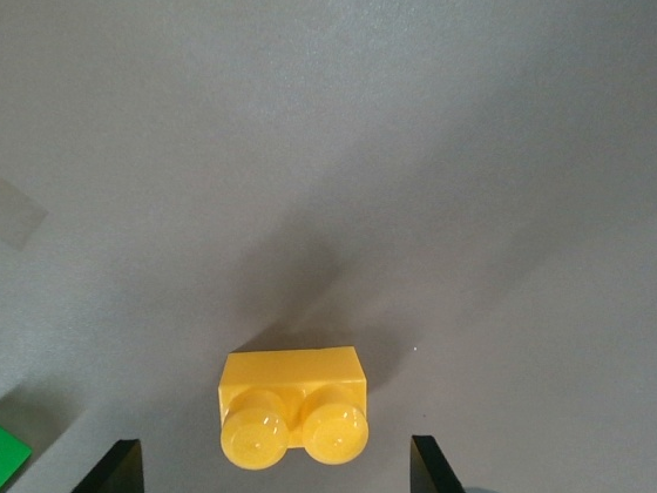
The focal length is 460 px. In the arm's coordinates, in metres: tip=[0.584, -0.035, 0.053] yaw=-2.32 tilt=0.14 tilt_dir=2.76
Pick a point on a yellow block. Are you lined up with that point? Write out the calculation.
Yellow block: at (284, 399)
Going straight down, the gripper lands at: (279, 431)
Error right in the picture ~ 0.002 m
Error up in the picture ~ 0.003 m
Picture right, in the arm's axes = (cos(yaw), sin(yaw)) = (cos(-2.32), sin(-2.32)) = (-0.681, -0.732)
Picture up, in the arm's axes = (-sin(yaw), cos(yaw)) = (0.732, -0.681)
Move = error right * picture right + error up * picture up = 0.002 * (-0.681, -0.732) + 0.003 * (0.732, -0.681) = (0.001, -0.004) m
Goal = tip + move = (0.584, -0.035) + (0.001, -0.004) = (0.585, -0.039) m
Distance to move = sqrt(0.001**2 + (-0.004)**2) = 0.004 m
Lined up (within 0.02 m)? 0.004 < 0.02, so yes
